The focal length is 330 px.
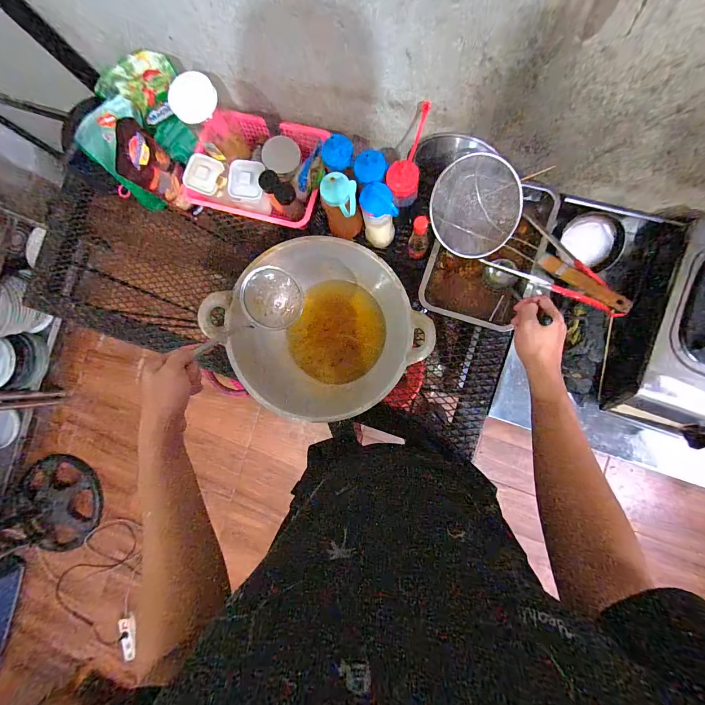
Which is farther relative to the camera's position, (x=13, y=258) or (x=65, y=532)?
(x=65, y=532)

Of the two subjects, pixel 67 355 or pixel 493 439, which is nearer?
pixel 493 439

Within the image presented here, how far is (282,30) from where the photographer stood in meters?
0.584

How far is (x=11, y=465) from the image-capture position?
4.988 feet

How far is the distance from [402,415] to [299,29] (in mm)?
748

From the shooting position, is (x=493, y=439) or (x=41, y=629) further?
(x=41, y=629)

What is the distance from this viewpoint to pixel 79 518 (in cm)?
155.5

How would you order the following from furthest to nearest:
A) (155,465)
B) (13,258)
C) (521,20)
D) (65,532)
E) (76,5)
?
(65,532)
(13,258)
(76,5)
(521,20)
(155,465)

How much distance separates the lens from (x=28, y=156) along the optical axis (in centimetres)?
162.5

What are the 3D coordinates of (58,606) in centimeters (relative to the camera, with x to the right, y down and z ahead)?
(-138.6, 119.7, 155.7)

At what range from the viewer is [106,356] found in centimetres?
169.1

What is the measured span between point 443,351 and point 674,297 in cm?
40.4

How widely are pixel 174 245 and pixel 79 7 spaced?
0.512 m

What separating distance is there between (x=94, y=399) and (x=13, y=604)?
39.07 inches

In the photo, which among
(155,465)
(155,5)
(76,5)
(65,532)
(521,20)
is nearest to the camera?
(155,465)

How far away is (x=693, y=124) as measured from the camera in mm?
484

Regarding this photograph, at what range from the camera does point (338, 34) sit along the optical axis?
54.8cm

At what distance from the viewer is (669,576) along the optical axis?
1340 mm

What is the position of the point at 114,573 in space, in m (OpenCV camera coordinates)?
(-1.230, 1.140, 1.702)

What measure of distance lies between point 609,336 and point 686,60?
418 millimetres

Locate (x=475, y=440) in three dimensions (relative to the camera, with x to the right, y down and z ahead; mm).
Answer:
(265, 189, 712)

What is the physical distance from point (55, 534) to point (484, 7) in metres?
2.282

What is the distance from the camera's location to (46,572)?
151.0cm
